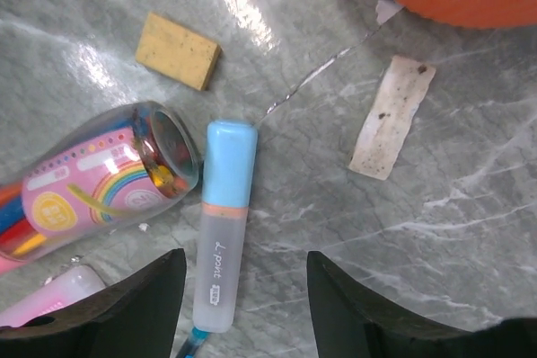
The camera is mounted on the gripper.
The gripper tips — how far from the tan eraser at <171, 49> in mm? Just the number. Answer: 96
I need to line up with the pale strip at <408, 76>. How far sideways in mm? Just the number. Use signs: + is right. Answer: 72
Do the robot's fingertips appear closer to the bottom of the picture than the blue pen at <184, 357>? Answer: no
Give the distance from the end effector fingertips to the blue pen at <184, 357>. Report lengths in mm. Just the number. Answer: 103
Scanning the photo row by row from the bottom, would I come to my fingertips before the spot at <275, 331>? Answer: no
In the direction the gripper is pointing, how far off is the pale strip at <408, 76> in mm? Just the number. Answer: 65
